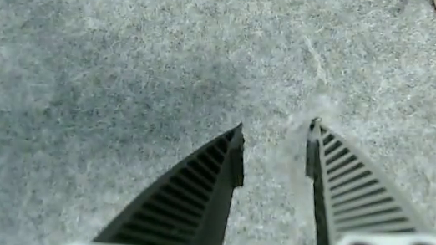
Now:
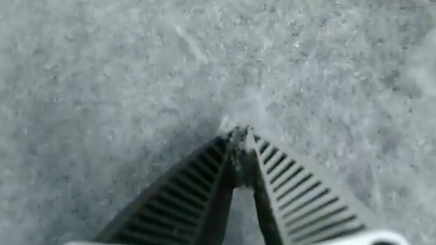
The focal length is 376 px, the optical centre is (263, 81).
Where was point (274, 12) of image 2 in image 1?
[398, 59]
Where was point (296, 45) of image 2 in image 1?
[408, 97]
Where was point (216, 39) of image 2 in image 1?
[338, 63]
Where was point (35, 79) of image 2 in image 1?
[159, 37]
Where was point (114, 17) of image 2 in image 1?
[247, 4]
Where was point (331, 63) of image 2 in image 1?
[432, 123]
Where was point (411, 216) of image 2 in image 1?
out of view
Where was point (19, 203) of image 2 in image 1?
[128, 146]
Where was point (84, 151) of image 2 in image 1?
[196, 121]
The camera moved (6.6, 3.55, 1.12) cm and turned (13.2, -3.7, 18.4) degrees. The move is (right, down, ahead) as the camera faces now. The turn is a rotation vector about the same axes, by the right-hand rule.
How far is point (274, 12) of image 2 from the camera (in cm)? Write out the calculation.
Same point in image 1: (398, 59)
Lens distortion: small
With the camera's turn undone = (398, 59) rotated by (-13.2, 3.7, -18.4) degrees = (425, 98)
Parallax in x = 425 - 274 = 151 px
Pixels from centre = 425 - 263 = 162 px
Depth = (focal length * move right - pixels from centre * move ahead) / parallax = (376 * 6.6 - 162 * 1.12) / 151 = (2481.6 - 181.44) / 151 = 2300.16 / 151 = 15.2 cm
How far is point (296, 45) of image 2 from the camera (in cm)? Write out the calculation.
Same point in image 1: (408, 97)
Lens distortion: small
With the camera's turn undone = (408, 97) rotated by (-13.2, 3.7, -18.4) degrees = (452, 132)
Parallax in x = 452 - 296 = 156 px
Pixels from centre = 452 - 263 = 189 px
Depth = (focal length * move right - pixels from centre * move ahead) / parallax = (376 * 6.6 - 189 * 1.12) / 156 = (2481.6 - 211.68) / 156 = 2269.92 / 156 = 14.6 cm
